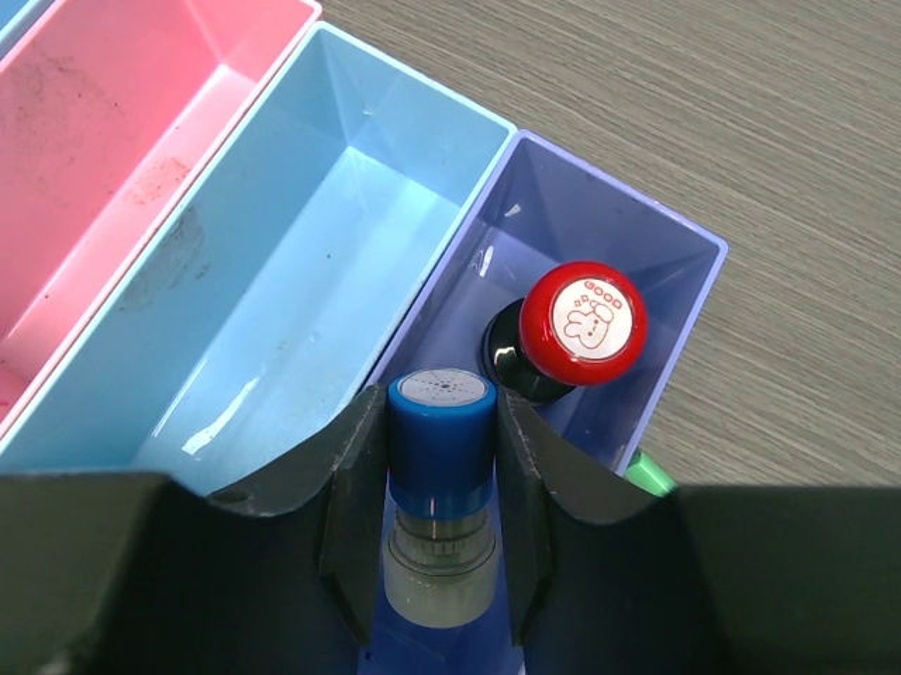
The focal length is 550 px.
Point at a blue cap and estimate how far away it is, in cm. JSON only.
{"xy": [439, 408], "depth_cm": 12.4}
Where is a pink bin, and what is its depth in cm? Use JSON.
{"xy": [123, 94], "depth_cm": 20.9}
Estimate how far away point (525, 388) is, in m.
0.196
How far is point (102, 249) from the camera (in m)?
0.226
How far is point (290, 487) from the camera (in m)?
0.080
